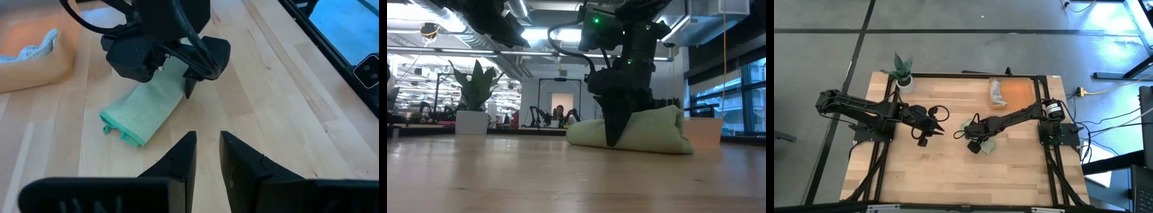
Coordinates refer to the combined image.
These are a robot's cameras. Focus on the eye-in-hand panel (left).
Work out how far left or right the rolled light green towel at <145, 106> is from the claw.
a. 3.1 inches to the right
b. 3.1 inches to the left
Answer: b
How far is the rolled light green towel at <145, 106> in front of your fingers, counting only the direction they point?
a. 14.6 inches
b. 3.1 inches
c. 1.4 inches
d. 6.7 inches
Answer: d
